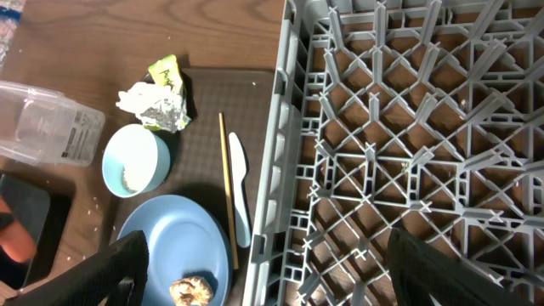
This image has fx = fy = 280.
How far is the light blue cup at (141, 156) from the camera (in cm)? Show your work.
Real size ≈ 12.1 cm
Opposite edges: (102, 170), (167, 148)
Size in pixels = sqrt((167 - 102)^2 + (170 - 148)^2) = 69 px
Distance from the camera = focal length * real size / size in pixels = 280 * 12.1 / 69 = 49.1 cm
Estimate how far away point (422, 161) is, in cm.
29.3
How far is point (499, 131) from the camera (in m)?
0.308
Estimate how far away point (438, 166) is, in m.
0.325
